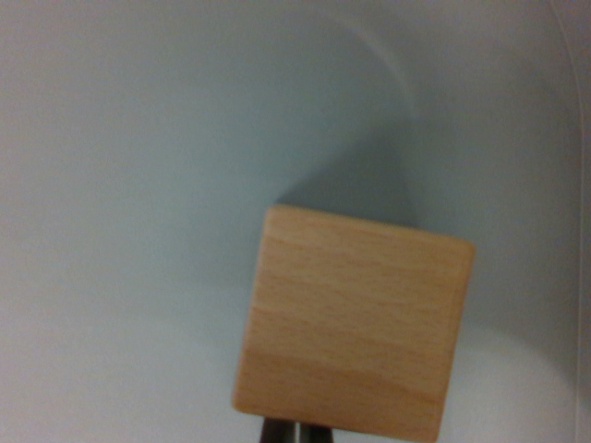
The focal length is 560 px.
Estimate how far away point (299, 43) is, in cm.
14.9
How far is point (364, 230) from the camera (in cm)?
11.7
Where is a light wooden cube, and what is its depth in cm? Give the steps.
Location: (351, 318)
Edges: (249, 305), (455, 345)
Span in the image = √((455 − 249)² + (345 − 305)²) = 210 px
Real span ≈ 4.4 cm
Depth = focal length × real span ÷ span in the image = 560 × 4.4 ÷ 210 = 11.7 cm
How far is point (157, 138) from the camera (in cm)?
15.1
